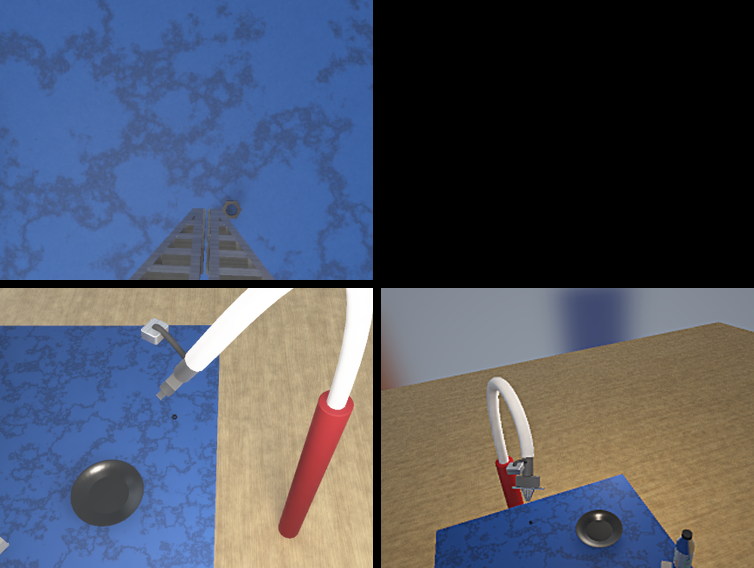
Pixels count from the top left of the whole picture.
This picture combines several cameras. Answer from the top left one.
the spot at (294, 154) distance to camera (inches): 10.9
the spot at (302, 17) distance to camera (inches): 11.3
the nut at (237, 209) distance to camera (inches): 10.6
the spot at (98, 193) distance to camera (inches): 11.4
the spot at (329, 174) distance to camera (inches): 10.7
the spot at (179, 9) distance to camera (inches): 11.8
